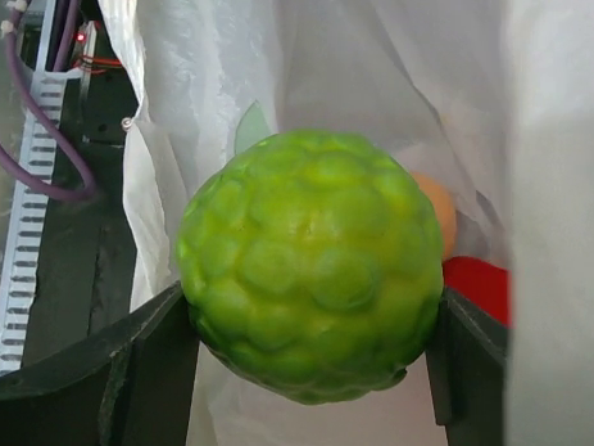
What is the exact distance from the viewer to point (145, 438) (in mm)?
100

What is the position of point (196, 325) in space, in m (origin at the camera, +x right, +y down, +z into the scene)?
(-0.025, 0.026, 0.127)

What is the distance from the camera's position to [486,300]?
0.352 m

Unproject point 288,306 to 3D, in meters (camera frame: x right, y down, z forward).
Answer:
(-0.002, 0.018, 0.109)

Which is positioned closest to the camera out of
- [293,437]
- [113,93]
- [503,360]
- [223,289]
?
[503,360]

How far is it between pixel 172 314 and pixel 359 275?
0.147 ft

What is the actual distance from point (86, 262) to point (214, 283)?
290 mm

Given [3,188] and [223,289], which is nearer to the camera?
[223,289]

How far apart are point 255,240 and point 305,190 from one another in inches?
0.64

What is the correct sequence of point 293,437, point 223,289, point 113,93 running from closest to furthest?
point 223,289, point 293,437, point 113,93

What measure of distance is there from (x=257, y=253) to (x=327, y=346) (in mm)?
26

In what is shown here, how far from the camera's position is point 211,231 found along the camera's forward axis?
12.2 cm

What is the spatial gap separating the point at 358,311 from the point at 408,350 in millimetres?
20

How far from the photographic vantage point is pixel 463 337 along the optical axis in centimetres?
11.3

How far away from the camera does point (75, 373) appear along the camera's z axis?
8.2cm

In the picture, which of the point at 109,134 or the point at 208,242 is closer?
the point at 208,242

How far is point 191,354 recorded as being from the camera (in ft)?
0.431

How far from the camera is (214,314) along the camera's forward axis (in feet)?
0.384

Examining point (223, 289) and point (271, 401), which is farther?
point (271, 401)

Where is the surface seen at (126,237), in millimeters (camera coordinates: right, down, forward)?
(-125, 11, 378)

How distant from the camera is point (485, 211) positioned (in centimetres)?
37.0

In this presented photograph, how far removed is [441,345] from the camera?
0.437 ft
